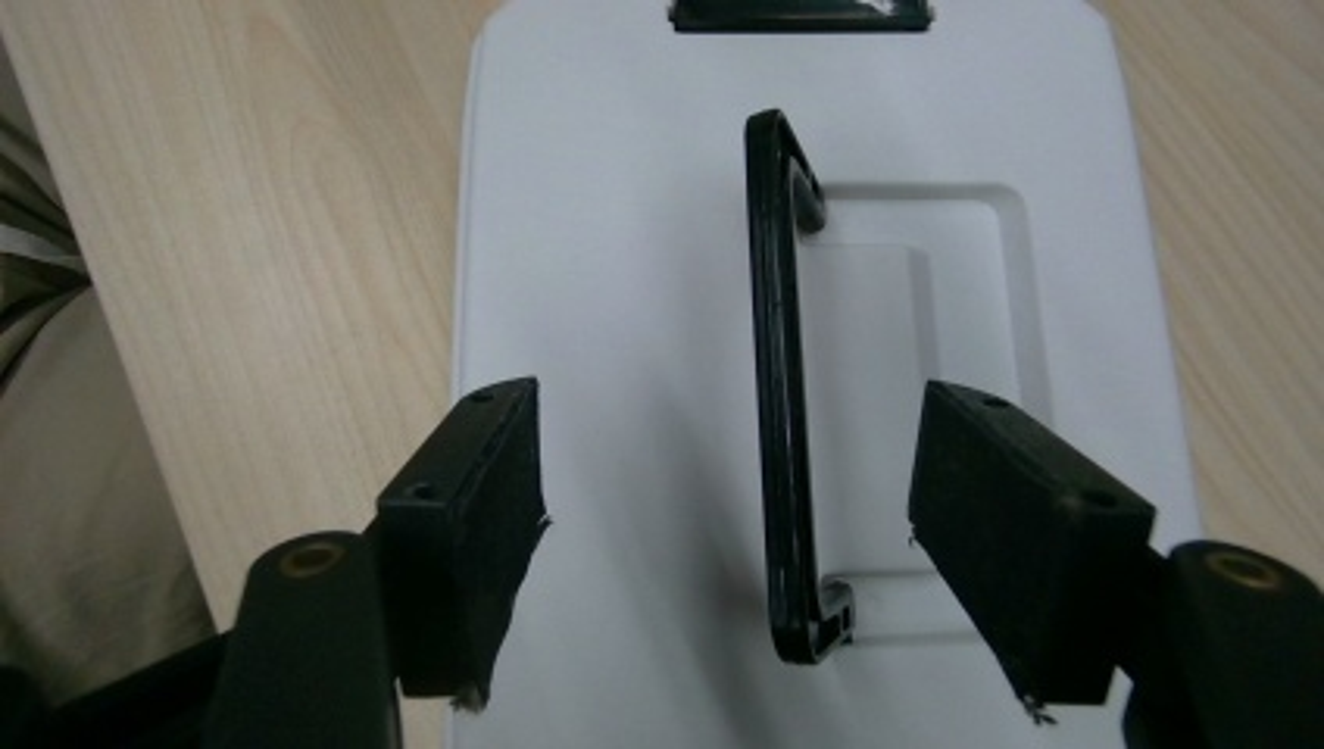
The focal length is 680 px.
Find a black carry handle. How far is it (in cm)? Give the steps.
Location: (810, 613)
Edges: (784, 119), (813, 661)
Apparent size = sqrt((813 - 784)**2 + (661 - 119)**2) = 543 px
True size ~ 10.3 cm
Depth = focal length * true size / apparent size = 680 * 10.3 / 543 = 12.9 cm
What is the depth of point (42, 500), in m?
0.264
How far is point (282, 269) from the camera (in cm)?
19.5
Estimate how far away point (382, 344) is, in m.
0.191
